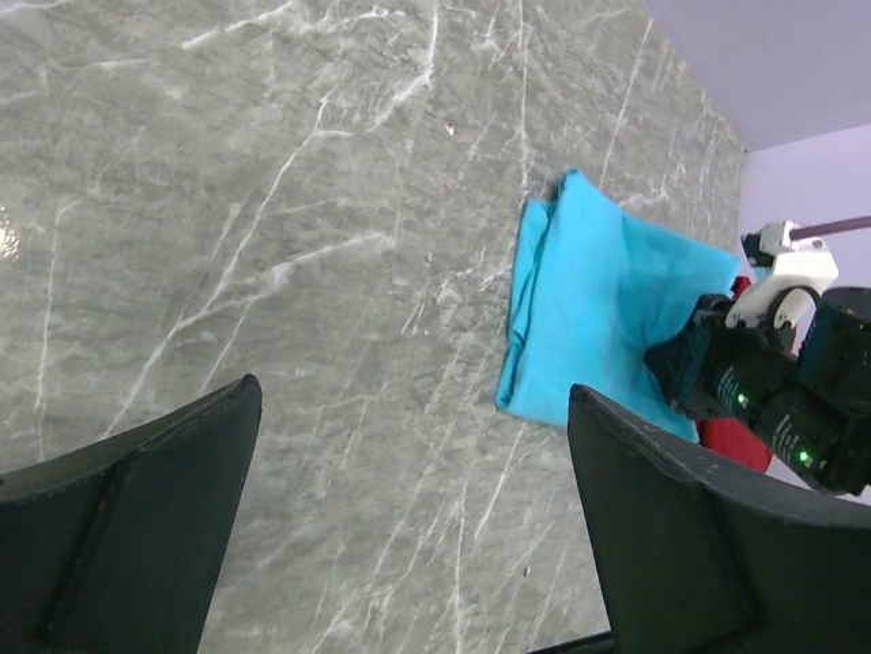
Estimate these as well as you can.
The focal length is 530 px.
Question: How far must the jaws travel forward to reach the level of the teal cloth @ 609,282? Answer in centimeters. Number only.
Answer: 28.7

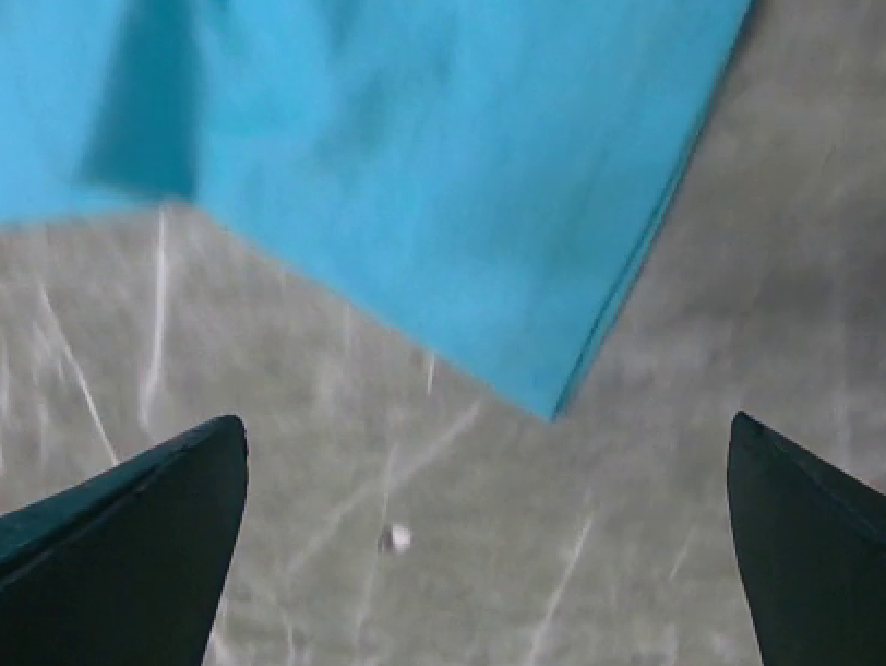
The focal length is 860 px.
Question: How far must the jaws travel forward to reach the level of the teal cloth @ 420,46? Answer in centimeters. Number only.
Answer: 7.8

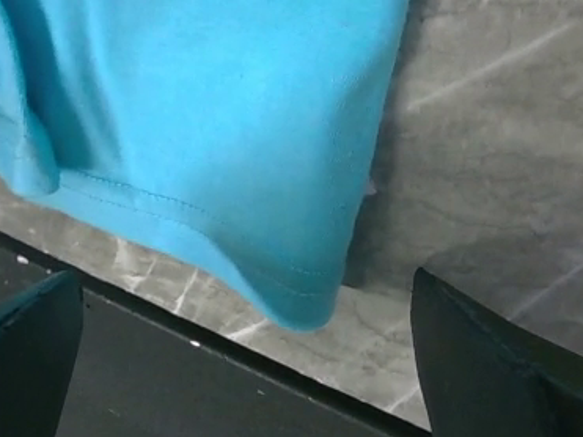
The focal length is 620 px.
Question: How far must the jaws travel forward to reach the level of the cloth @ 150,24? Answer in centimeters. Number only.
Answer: 4.8

